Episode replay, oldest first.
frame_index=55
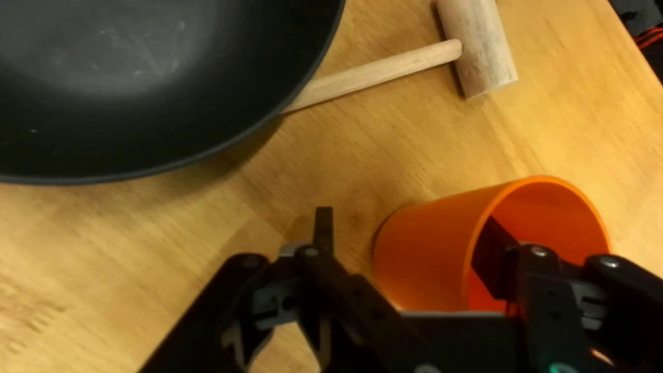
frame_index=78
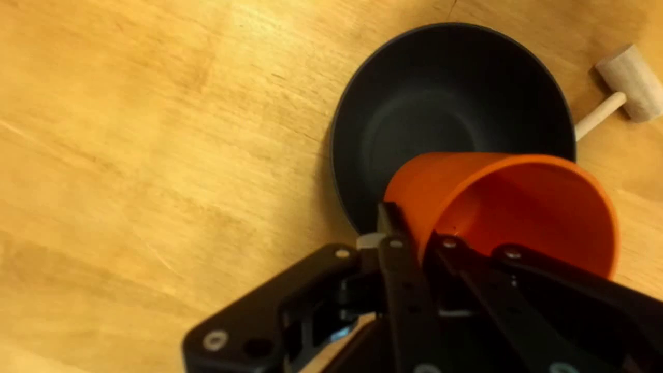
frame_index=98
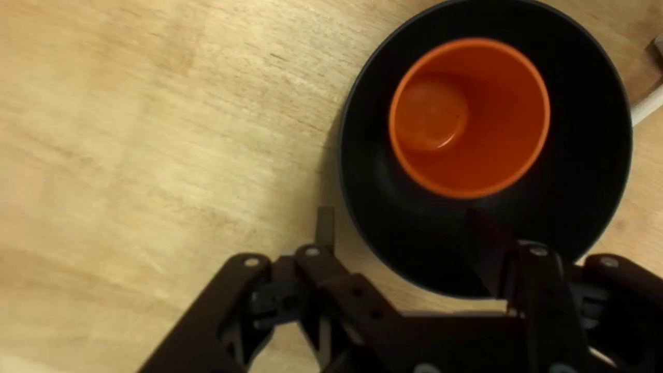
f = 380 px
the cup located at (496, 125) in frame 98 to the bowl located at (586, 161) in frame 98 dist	0.062 meters
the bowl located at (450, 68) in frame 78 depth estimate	0.292 meters
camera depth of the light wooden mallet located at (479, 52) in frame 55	0.211 meters
